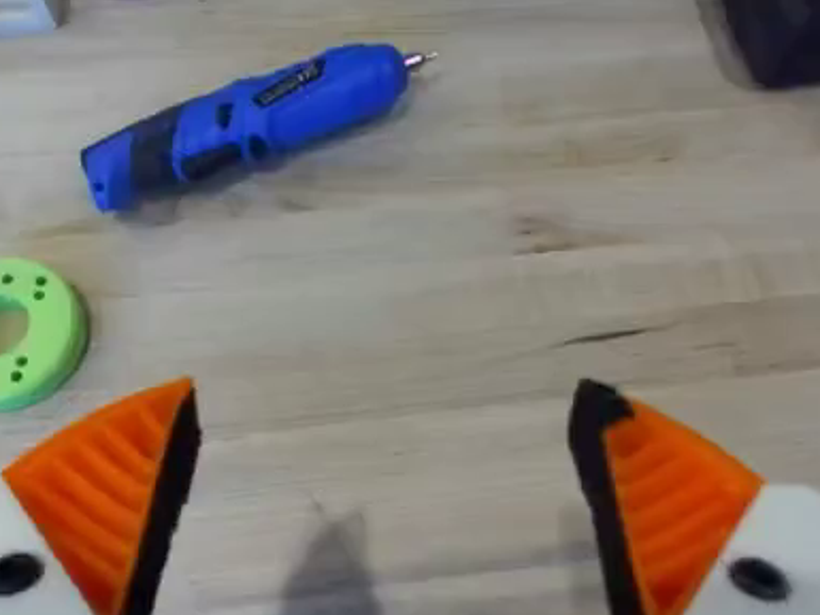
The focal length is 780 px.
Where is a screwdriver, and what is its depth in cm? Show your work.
Location: (243, 126)
Edge pixels: (87, 180), (425, 62)
Span in pixels = sqrt((425 - 87)**2 + (180 - 62)**2) = 358 px
Physical span ~ 22.6 cm
Distance = focal length * physical span / span in pixels = 780 * 22.6 / 358 = 49.2 cm
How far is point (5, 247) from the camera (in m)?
0.466
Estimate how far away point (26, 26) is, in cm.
52.2
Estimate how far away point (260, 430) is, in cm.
42.6
